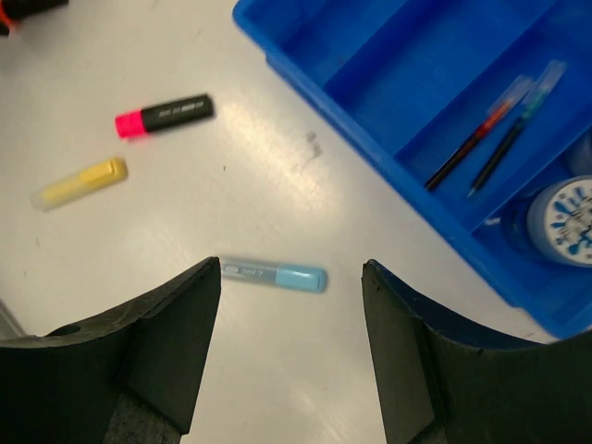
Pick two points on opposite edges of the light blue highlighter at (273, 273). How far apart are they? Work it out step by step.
Actual span ≈ 2.3 cm
Opposite edges: (272, 285), (275, 262)
Apparent span = √((275 − 272)² + (285 − 262)²) = 23 px
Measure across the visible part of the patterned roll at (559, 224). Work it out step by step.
Actual span ≈ 5.7 cm
Opposite edges: (559, 182), (559, 263)
Apparent span = 263 − 182 = 81 px
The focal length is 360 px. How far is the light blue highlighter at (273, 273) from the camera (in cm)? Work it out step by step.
Distance = focal length × actual span ÷ apparent span = 360 × 2.3 ÷ 23 = 36.0 cm
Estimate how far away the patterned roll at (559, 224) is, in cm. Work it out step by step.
Distance = focal length × actual span ÷ apparent span = 360 × 5.7 ÷ 81 = 25.3 cm
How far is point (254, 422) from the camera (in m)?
0.363
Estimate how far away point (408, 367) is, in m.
0.082
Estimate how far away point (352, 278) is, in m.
0.348
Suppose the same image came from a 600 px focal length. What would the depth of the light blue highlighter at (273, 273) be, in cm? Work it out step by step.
Distance = focal length × actual span ÷ apparent span = 600 × 2.3 ÷ 23 = 60.0 cm
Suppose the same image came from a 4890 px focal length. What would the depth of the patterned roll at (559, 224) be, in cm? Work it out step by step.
Distance = focal length × actual span ÷ apparent span = 4890 × 5.7 ÷ 81 = 344.1 cm
